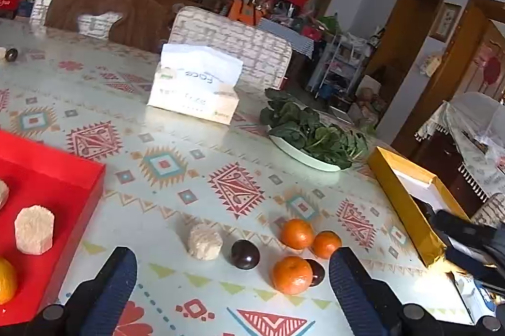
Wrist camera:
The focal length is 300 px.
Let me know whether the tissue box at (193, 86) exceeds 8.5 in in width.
No

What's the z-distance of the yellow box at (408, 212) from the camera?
Roughly 17.2 in.

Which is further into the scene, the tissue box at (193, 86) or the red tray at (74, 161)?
The tissue box, it's more distant.

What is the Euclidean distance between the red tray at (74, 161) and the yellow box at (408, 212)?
It comes to 19.2 in.

